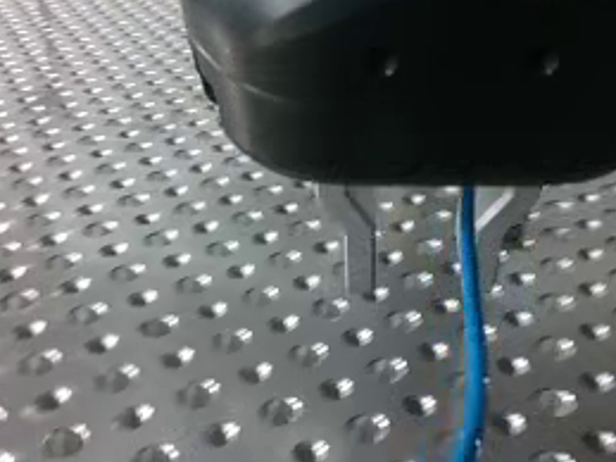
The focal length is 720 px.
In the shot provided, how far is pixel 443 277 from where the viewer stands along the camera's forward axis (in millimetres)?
208

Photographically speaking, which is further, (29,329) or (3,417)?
(29,329)

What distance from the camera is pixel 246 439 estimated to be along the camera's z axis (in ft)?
0.509

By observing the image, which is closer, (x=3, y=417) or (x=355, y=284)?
(x=3, y=417)

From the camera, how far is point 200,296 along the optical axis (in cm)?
20.0

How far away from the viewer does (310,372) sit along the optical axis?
173 mm

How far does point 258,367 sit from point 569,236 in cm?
11.5

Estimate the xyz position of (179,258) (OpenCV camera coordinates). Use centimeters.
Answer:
(-3.8, 0.8, 21.7)

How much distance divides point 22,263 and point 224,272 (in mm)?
58

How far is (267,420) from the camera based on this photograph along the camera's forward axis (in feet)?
0.523

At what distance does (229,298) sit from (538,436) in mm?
89

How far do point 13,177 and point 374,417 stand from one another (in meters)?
0.168

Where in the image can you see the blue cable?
(469, 325)

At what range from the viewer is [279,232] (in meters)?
0.230

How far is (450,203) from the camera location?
0.248 m

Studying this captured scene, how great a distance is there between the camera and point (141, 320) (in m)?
0.191

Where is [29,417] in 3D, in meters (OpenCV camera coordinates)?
(-0.060, 0.040, 0.162)
